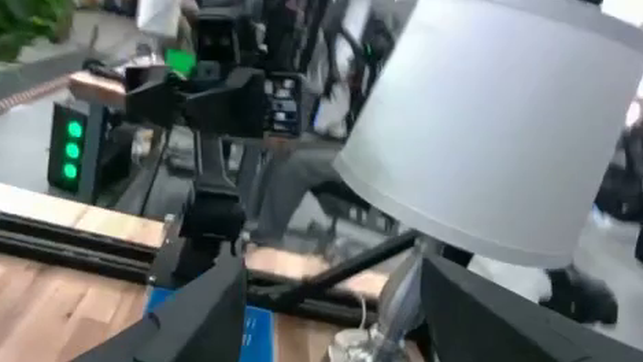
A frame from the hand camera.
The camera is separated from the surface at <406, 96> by 404 millimeters.
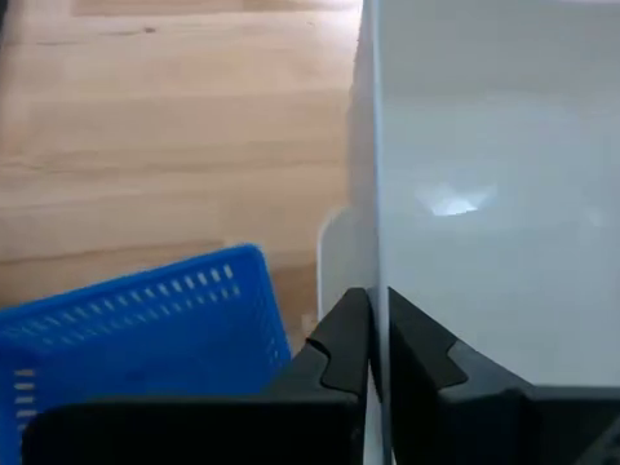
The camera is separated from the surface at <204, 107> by 327 millimeters.
